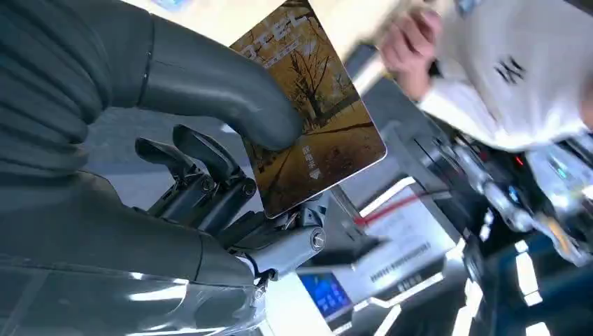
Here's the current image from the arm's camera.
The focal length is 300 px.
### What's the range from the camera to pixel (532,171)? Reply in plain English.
Approximately 1.6 m.

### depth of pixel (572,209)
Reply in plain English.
1.6 m.

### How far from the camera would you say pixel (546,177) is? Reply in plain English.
It's roughly 1.6 m from the lens.

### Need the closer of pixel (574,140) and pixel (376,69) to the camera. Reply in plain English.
That's pixel (376,69).

